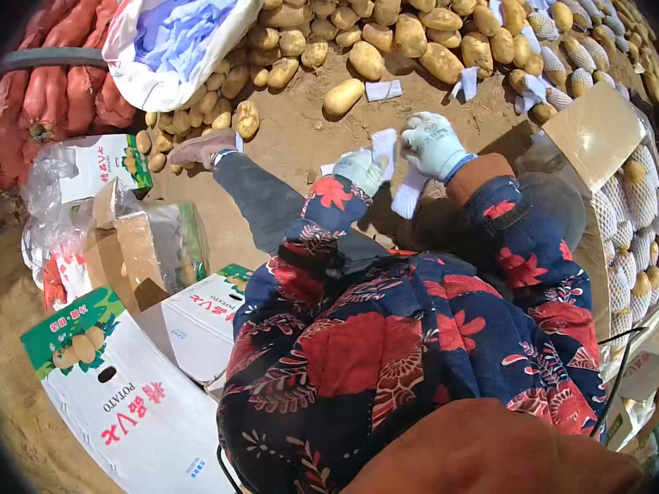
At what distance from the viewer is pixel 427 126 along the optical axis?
0.313 m

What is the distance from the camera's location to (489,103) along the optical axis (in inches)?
20.42

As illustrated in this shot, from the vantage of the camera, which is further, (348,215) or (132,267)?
(132,267)

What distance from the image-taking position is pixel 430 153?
1.024 feet

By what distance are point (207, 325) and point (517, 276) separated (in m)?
0.613

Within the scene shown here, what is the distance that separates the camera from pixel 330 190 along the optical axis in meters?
0.372

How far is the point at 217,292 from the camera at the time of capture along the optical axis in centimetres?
69.9

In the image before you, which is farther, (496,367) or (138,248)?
(138,248)

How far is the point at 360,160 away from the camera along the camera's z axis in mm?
384

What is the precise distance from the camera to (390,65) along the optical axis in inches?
22.20

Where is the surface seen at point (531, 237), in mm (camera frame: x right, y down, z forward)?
(250, -12, 242)

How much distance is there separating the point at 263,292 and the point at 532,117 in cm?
80.7

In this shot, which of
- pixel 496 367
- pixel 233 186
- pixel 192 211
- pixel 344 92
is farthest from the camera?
pixel 192 211

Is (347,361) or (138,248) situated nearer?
(347,361)

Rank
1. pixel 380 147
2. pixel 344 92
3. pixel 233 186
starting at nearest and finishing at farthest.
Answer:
pixel 380 147 < pixel 344 92 < pixel 233 186

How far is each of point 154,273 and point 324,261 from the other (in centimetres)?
56.2

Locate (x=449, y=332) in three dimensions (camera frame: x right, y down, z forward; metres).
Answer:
(0.103, 0.074, 0.194)

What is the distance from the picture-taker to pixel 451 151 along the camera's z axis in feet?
0.994

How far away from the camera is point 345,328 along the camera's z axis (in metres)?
0.220

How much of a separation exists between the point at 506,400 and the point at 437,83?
2.388ft

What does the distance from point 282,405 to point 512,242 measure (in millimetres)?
317

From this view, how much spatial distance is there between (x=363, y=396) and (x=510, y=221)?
27.5 centimetres

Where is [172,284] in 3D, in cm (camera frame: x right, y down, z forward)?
(-58.0, 13.7, 80.3)
